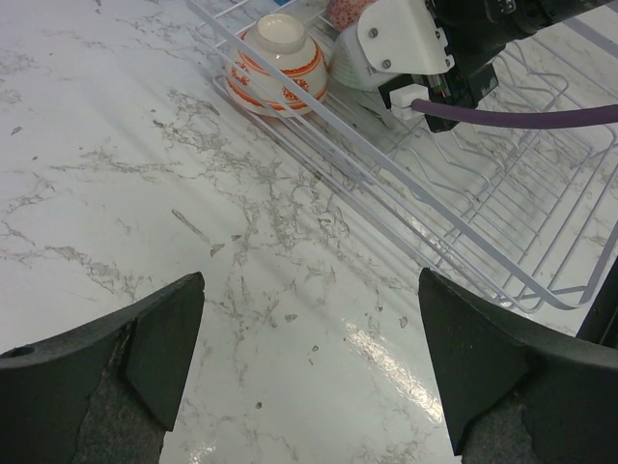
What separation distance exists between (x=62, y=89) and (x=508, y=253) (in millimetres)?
496

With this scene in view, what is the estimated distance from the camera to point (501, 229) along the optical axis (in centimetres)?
40.8

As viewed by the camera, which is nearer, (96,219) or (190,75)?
(96,219)

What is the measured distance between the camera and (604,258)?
278 mm

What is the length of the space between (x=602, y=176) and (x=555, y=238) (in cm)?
13.3

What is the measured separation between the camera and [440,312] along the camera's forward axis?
12.3 centimetres

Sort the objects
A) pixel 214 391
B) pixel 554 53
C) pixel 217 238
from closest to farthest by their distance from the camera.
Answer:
pixel 214 391 < pixel 217 238 < pixel 554 53

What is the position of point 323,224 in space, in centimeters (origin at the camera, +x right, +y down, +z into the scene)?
(0.8, -0.8, 37.5)

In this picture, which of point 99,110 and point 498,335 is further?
point 99,110

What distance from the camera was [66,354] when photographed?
7.2 centimetres

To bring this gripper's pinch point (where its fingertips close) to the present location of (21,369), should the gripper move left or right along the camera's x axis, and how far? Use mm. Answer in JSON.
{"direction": "left", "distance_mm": 43}

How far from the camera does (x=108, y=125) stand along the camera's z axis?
38.0 centimetres

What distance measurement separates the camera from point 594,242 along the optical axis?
0.424 metres

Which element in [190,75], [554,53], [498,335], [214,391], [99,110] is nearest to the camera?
[498,335]

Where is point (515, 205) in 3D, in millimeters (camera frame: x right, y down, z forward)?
(227, -32, 425)

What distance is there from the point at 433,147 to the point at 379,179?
3.33 inches

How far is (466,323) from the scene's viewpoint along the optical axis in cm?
10.2

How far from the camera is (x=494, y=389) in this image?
0.284 feet

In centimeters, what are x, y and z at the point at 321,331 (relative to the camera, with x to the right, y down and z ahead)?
(0.6, 8.6, 33.2)

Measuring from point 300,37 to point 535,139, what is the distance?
321mm

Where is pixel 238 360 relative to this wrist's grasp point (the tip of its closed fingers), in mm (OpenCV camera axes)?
(-61, 86, 162)

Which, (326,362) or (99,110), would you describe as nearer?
(326,362)

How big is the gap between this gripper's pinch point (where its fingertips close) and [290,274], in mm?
201

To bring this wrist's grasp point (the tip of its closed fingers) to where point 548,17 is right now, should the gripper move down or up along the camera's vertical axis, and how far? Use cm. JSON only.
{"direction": "up", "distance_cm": 15.1}

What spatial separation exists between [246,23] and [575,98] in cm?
45.8

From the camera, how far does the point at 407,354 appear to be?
0.337m

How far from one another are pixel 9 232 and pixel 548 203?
54.7 centimetres
